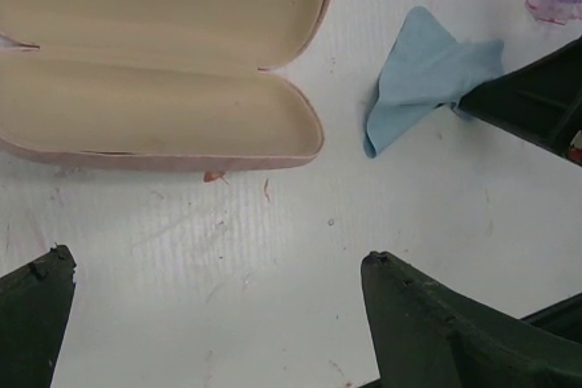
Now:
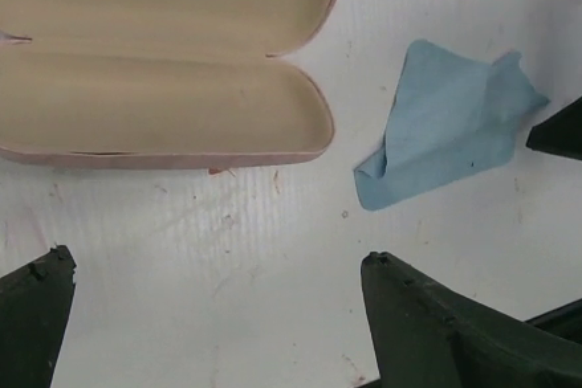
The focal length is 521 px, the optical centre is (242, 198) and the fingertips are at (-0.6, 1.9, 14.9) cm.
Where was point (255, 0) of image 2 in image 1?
[248, 16]
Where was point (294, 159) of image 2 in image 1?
[288, 163]
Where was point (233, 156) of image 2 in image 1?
[232, 159]
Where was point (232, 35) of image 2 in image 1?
[227, 48]
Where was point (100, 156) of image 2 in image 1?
[107, 156]
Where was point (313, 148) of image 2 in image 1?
[305, 154]
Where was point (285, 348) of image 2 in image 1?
[275, 355]
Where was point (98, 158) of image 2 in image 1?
[106, 157]
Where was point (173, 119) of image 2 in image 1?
[171, 126]
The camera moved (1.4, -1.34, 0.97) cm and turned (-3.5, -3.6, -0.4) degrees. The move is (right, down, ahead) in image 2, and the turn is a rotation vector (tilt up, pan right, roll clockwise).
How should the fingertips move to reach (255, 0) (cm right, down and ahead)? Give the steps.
Same point in image 1: (248, 16)
Lens distortion: small
Corrected for the turn = (248, 16) rotated by (3.5, 3.6, 0.4) degrees = (283, -21)
Disparity in x = 283 - 255 = 28 px
Pixels from centre = 283 - 242 = 41 px
Depth = (focal length * move right - pixels from centre * move ahead) / disparity = (521 * 1.4 - 41 * 0.97) / 28 = (729.4 - 39.77) / 28 = 689.63 / 28 = 24.6 cm
Right of the camera = (x - centre x) * depth / focal length = (255 - 242) * 24.6 / 521 = 0.6 cm
Down from the camera = (y - centre y) * depth / focal length = (0 - 198) * 24.6 / 521 = -9.3 cm
Offset = (right, down, depth) - fingertips = (0.6, -9.3, 24.6) - (-0.6, 1.9, 14.9) = (1.2, -11.2, 9.7) cm
Between the fingers? no
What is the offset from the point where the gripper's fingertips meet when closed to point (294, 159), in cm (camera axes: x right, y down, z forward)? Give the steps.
Same point in image 1: (288, 163)
Lens distortion: small
Corrected for the turn = (288, 163) rotated by (3.5, 3.6, 0.4) degrees = (322, 131)
Disparity in x = 322 - 294 = 28 px
Pixels from centre = 322 - 242 = 80 px
Depth = (focal length * move right - pixels from centre * move ahead) / disparity = (521 * 1.4 - 80 * 0.97) / 28 = (729.4 - 77.6) / 28 = 651.8 / 28 = 23.3 cm
Right of the camera = (x - centre x) * depth / focal length = (294 - 242) * 23.3 / 521 = 2.3 cm
Down from the camera = (y - centre y) * depth / focal length = (159 - 198) * 23.3 / 521 = -1.7 cm
Offset = (right, down, depth) - fingertips = (2.3, -1.7, 23.3) - (-0.6, 1.9, 14.9) = (2.9, -3.6, 8.4) cm
Between the fingers? no
